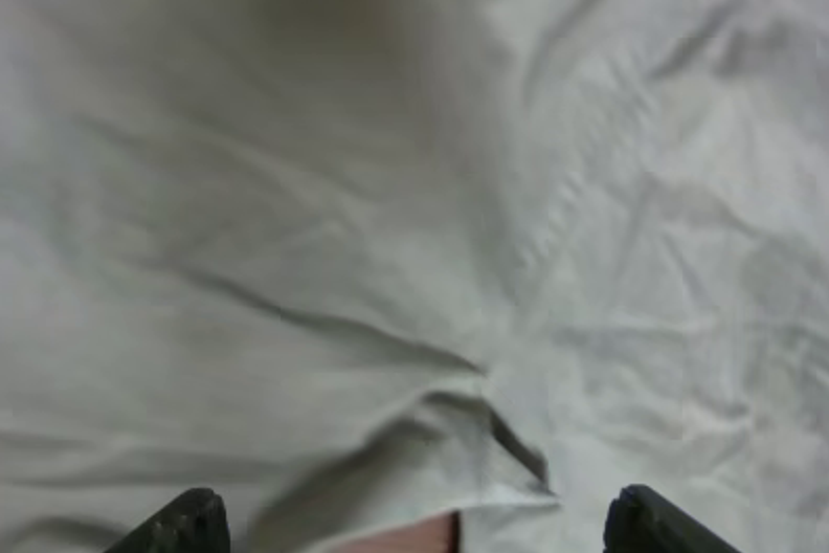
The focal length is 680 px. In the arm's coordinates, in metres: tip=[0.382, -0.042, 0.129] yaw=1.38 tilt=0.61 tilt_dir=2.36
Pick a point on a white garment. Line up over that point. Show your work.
White garment: at (365, 214)
Where the gripper would land: (263, 397)
Gap right in the picture ≈ 0.034 m
Gap up in the picture ≈ 0.063 m
Picture right, in the arm's axes = (cos(yaw), sin(yaw)) = (cos(1.38), sin(1.38)) = (0.190, 0.982)
Picture up, in the arm's axes = (-sin(yaw), cos(yaw)) = (-0.982, 0.190)
Move = gap right × picture right + gap up × picture up = 0.034 × (0.190, 0.982) + 0.063 × (-0.982, 0.190) = (-0.055, 0.045) m
Target = tip + move = (0.382, -0.042) + (-0.055, 0.045) = (0.327, 0.003) m
Distance to move = √((-0.055)² + 0.045²) = 0.071 m
Lined up before the move (within 0.02 m)? 0.071 ≥ 0.02, so no
